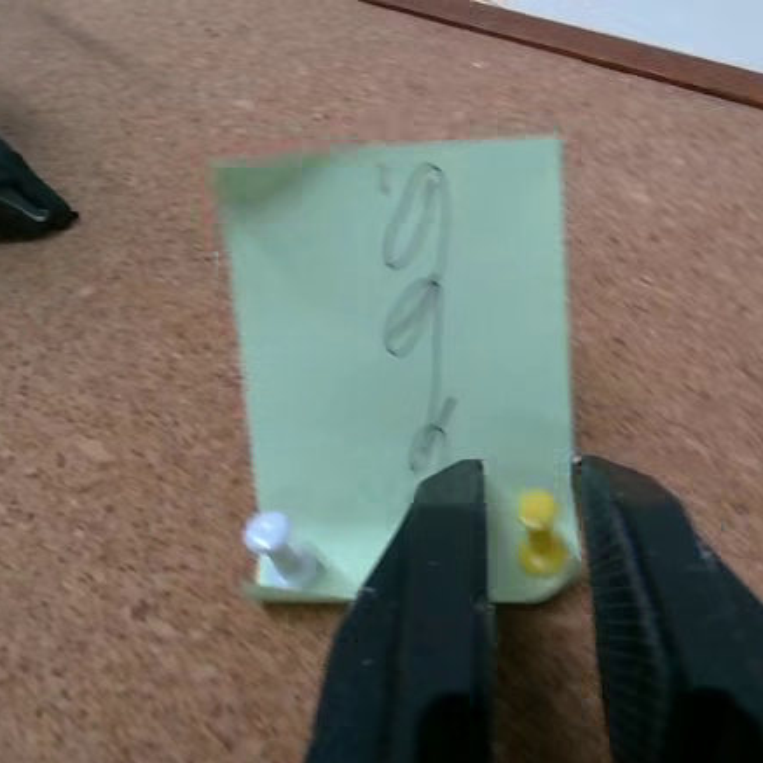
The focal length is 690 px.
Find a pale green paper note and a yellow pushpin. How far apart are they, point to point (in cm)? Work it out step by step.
Pale green paper note: at (339, 405), depth: about 10.6 cm
Yellow pushpin: at (542, 550), depth: about 10.4 cm
Difference in the image plane: about 3.8 cm
Depth difference = 10.6 - 10.4 = 0.2 cm
Distance = sqrt(difference in the image plane^2 + depth difference^2) = sqrt(3.8^2 + 0.2^2) = 3.8 cm
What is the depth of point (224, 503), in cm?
11.4
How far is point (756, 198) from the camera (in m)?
0.169
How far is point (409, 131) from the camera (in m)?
0.190
